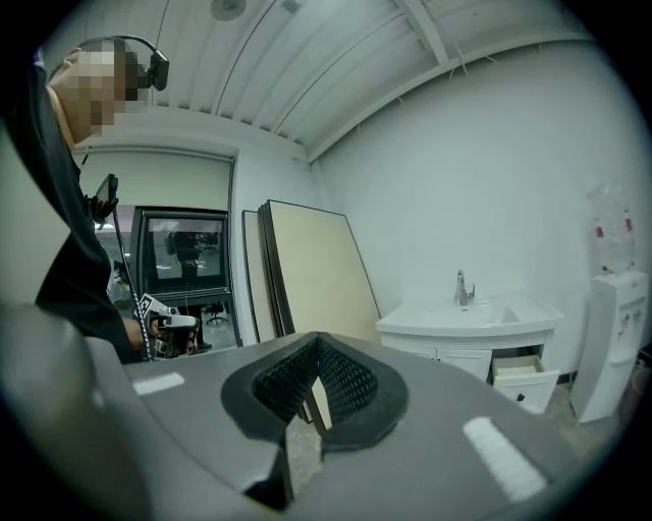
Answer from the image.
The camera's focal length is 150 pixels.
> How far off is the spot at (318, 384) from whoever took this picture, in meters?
0.816 meters
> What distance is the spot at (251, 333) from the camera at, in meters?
1.177 meters
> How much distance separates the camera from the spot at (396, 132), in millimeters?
1212 millimeters
